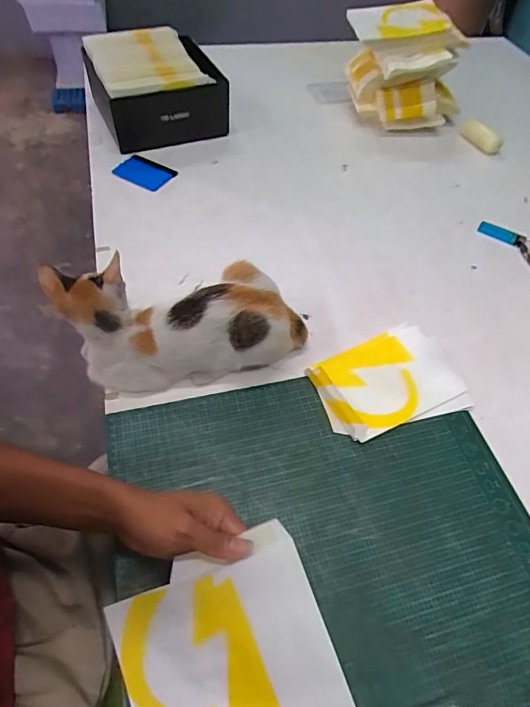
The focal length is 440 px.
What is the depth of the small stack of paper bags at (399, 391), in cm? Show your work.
Endpoints: (328, 419), (448, 364)
True size ≈ 17.4 cm
Apparent size = √((448 − 328)² + (419 − 364)²) = 132 px
Distance = focal length × true size / apparent size = 440 × 17.4 / 132 = 58.0 cm
